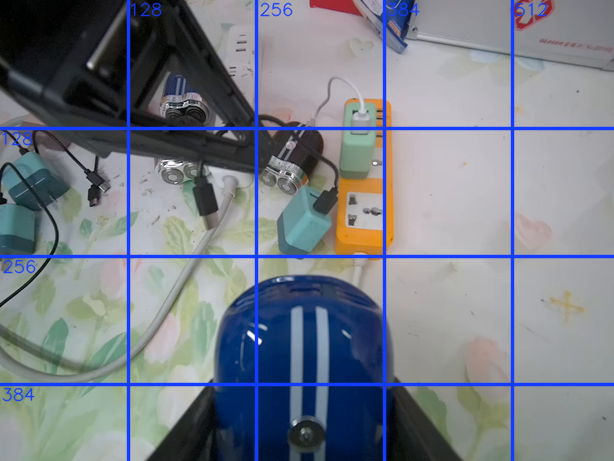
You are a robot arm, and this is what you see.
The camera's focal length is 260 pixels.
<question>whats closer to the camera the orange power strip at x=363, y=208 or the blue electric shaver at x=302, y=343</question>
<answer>the blue electric shaver</answer>
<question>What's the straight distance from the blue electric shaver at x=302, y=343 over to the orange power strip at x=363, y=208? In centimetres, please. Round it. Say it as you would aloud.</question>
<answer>eighteen centimetres</answer>
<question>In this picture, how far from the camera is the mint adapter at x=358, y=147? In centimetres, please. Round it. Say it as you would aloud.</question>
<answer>twenty centimetres</answer>
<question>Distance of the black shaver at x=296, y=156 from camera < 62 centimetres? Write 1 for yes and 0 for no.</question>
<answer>1</answer>
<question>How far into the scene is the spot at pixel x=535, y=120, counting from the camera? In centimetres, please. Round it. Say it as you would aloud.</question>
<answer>thirty centimetres</answer>
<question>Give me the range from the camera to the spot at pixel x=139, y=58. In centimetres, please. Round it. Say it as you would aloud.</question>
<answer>ten centimetres</answer>
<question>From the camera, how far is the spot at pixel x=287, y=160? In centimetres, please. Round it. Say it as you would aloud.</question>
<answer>twenty-five centimetres</answer>
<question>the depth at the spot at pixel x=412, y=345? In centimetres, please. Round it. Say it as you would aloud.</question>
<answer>twenty-one centimetres</answer>
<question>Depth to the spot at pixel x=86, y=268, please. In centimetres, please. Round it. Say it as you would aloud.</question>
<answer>twenty-four centimetres</answer>
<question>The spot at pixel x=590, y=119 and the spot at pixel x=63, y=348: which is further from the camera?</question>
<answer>the spot at pixel x=590, y=119</answer>
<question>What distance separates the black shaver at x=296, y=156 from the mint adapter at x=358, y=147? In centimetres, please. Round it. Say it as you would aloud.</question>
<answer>seven centimetres</answer>
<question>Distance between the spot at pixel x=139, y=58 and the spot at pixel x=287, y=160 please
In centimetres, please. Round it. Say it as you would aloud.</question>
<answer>fifteen centimetres</answer>
